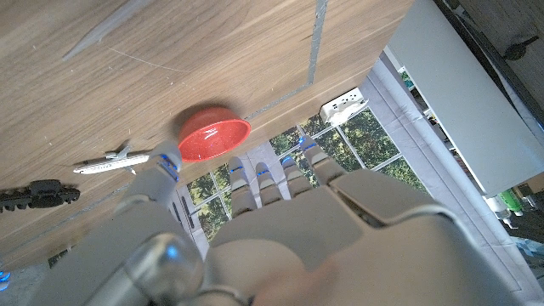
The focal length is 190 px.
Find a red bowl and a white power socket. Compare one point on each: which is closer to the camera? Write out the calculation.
Red bowl: at (212, 136), depth ≈ 45.5 cm
White power socket: at (337, 110), depth ≈ 65.6 cm
Compare the depths: 45.5 < 65.6
Closer to the camera: red bowl
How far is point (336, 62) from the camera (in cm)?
44.7
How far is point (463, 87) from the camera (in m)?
1.288
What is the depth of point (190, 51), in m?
0.247
